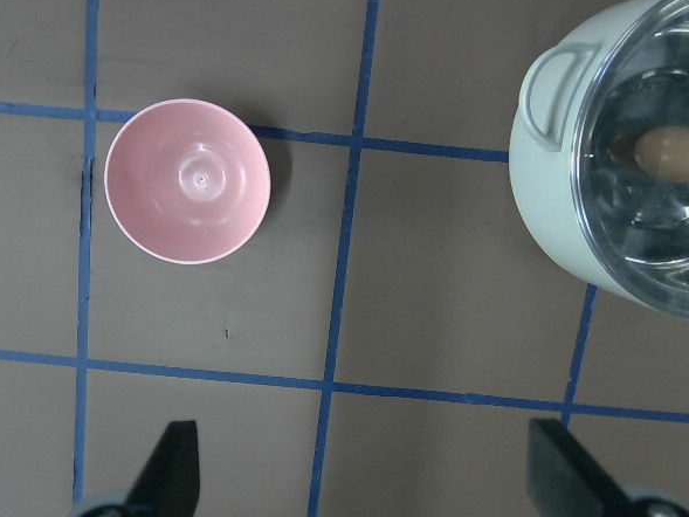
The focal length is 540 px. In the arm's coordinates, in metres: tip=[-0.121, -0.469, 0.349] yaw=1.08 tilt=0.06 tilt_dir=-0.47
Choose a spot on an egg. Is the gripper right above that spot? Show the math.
Egg: at (661, 149)
Spot straight below the gripper: (331, 237)
Offset right in the picture: about 0.260 m
Offset up in the picture: about 0.080 m
Picture right, in the arm's axes = (cos(yaw), sin(yaw)) = (cos(1.08), sin(1.08)) = (0.471, 0.882)
Picture up, in the arm's axes = (-sin(yaw), cos(yaw)) = (-0.882, 0.471)
Move = offset right * picture right + offset up * picture up = 0.260 * (0.471, 0.882) + 0.080 * (-0.882, 0.471) = (0.052, 0.267) m
Target = tip + move = (-0.121, -0.469) + (0.052, 0.267) = (-0.069, -0.202) m
Length of the move = sqrt(0.052^2 + 0.267^2) = 0.272 m
Lined up (within 0.02 m)? 0.272 >= 0.02, so no
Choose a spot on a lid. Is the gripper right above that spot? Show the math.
Lid: at (631, 169)
Spot straight below the gripper: (331, 237)
Offset right in the picture: about 0.246 m
Offset up in the picture: about 0.064 m
Picture right, in the arm's axes = (cos(yaw), sin(yaw)) = (cos(1.08), sin(1.08)) = (0.471, 0.882)
Picture up, in the arm's axes = (-sin(yaw), cos(yaw)) = (-0.882, 0.471)
Move = offset right * picture right + offset up * picture up = 0.246 * (0.471, 0.882) + 0.064 * (-0.882, 0.471) = (0.059, 0.247) m
Target = tip + move = (-0.121, -0.469) + (0.059, 0.247) = (-0.062, -0.222) m
Length of the move = sqrt(0.059^2 + 0.247^2) = 0.254 m
Lined up (within 0.02 m)? 0.254 >= 0.02, so no
